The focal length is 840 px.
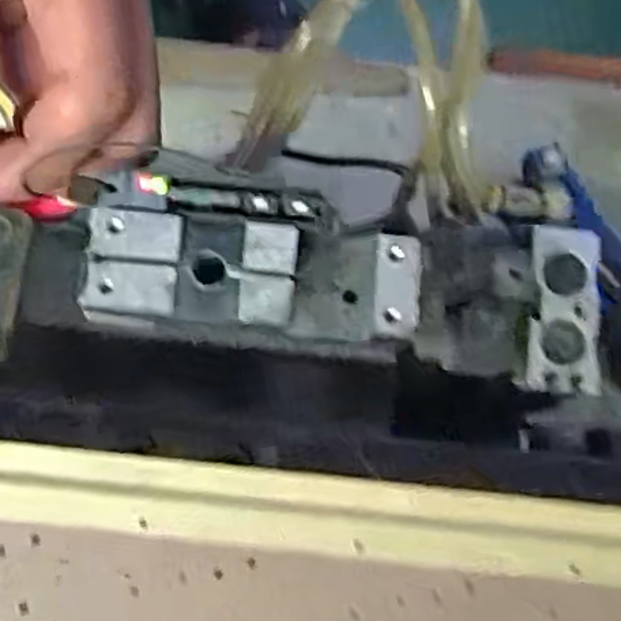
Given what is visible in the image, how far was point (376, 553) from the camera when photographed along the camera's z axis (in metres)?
0.17

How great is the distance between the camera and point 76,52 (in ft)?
0.66

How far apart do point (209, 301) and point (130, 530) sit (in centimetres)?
5.8

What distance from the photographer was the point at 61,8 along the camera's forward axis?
0.20 meters

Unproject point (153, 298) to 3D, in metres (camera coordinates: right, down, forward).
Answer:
(-0.038, -0.003, 0.196)

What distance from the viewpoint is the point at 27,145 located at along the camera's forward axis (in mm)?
206

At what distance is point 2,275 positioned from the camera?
8.20 inches

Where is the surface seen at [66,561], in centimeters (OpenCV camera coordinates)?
(-4.9, 5.0, 16.6)

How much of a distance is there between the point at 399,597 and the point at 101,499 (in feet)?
0.21

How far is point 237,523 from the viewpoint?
170 millimetres

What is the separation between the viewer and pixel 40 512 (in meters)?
0.17

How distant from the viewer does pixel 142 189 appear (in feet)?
0.67

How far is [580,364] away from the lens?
216 millimetres

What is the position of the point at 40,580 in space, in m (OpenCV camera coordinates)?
(-0.054, 0.053, 0.165)

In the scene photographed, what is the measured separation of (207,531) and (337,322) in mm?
68
